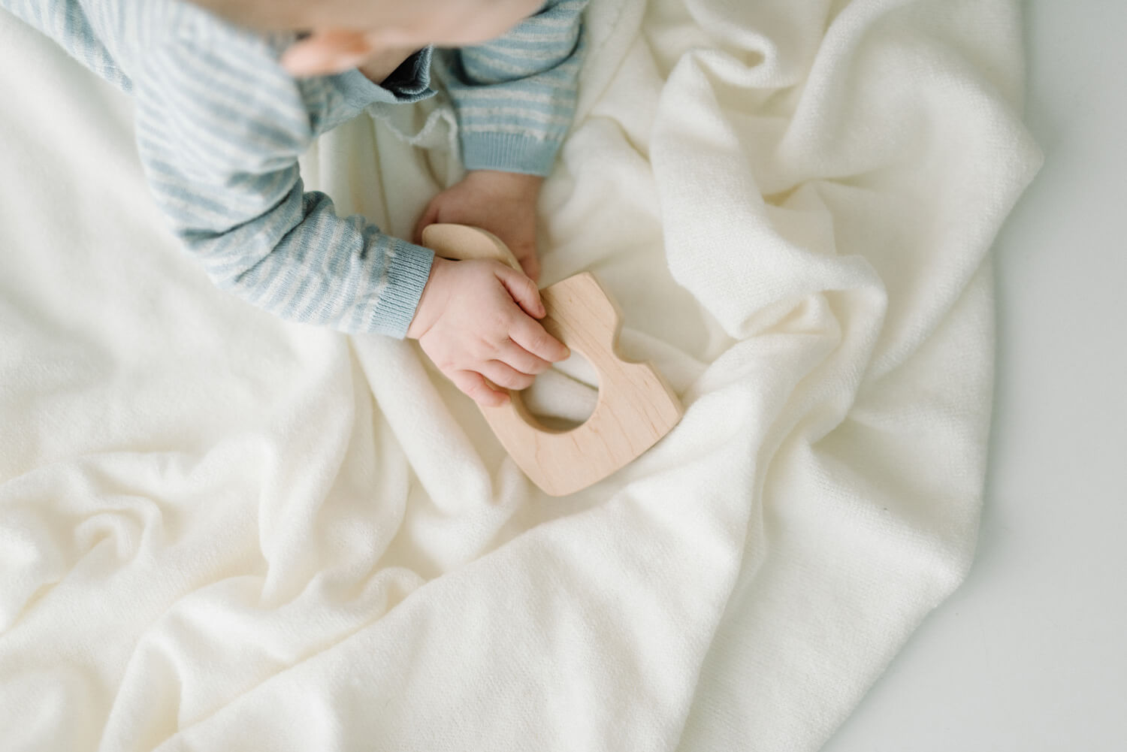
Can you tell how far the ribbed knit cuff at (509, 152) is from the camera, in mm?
580 millimetres
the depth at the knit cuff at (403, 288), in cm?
53.2 centimetres
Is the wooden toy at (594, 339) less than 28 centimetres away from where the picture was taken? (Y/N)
N
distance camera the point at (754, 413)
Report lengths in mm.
528 millimetres
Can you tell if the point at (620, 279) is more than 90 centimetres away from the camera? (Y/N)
N
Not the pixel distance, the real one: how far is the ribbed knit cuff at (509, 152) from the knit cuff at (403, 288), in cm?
9.4 centimetres
